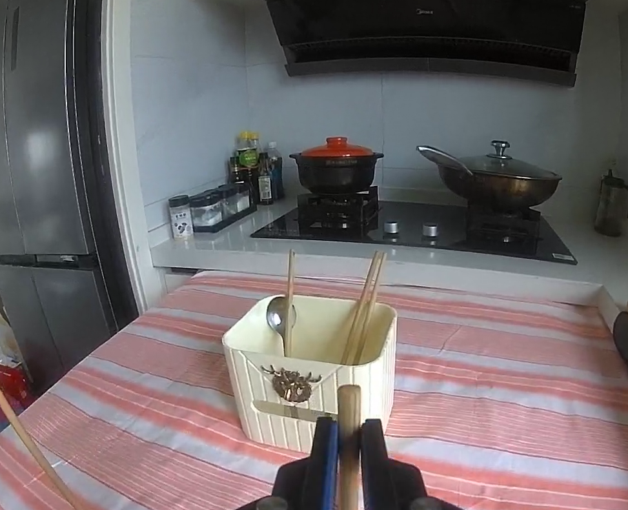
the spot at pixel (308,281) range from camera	80.5cm.
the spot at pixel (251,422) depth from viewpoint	39.5cm.
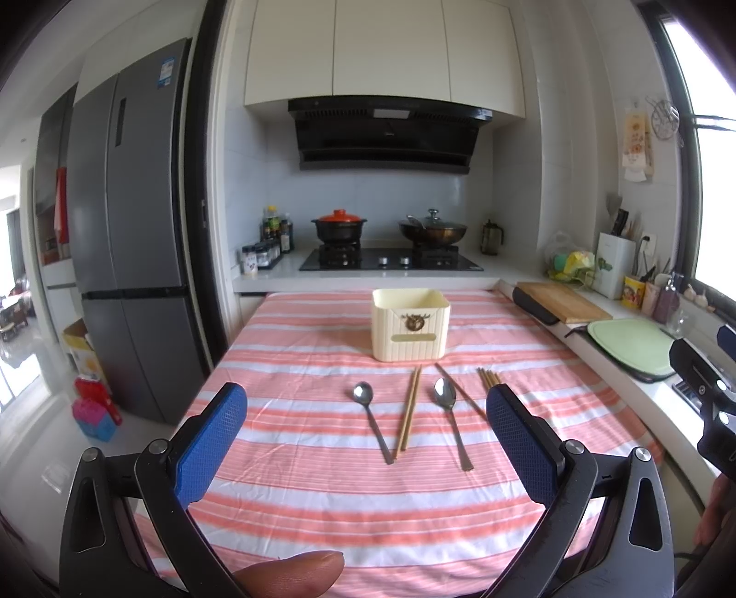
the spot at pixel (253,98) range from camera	90.1cm.
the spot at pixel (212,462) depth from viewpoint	7.6cm.
